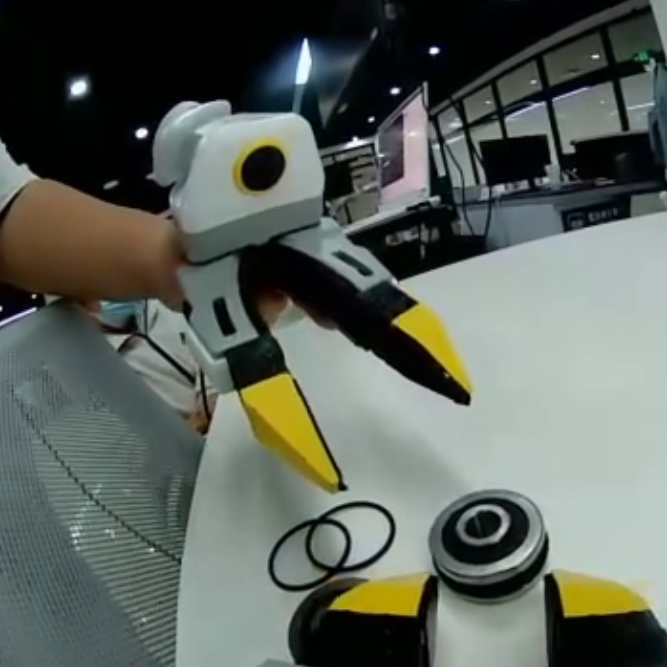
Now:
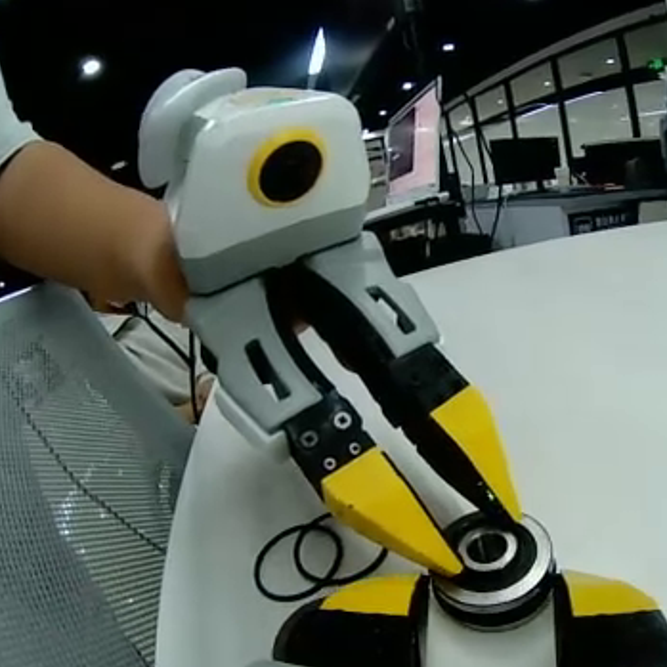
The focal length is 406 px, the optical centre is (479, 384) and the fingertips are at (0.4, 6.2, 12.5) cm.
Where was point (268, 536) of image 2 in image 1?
[281, 531]
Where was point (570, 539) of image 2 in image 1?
[563, 538]
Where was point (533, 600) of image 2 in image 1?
[526, 572]
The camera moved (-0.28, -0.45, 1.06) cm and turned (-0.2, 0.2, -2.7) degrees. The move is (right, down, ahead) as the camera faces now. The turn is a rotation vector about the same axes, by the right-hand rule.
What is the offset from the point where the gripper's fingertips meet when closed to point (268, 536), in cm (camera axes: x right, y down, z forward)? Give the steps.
Match in image 1: (281, 531)
Lens distortion: too large to triangulate
Depth ≈ 17.0 cm
Right of the camera ≈ -10.3 cm
Down from the camera ≈ 7.4 cm
Offset = (right, down, depth) - fingertips = (-10.3, 7.4, 17.0) - (0.4, 6.2, 12.5) = (-10.7, 1.2, 4.5) cm
Between the fingers? no
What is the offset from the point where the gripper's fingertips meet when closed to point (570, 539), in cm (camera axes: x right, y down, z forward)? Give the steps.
Match in image 1: (563, 538)
Lens distortion: too large to triangulate
Depth ≈ 14.7 cm
Right of the camera ≈ 3.6 cm
Down from the camera ≈ 6.0 cm
Offset = (right, down, depth) - fingertips = (3.6, 6.0, 14.7) - (0.4, 6.2, 12.5) = (3.2, -0.2, 2.2) cm
Between the fingers? no
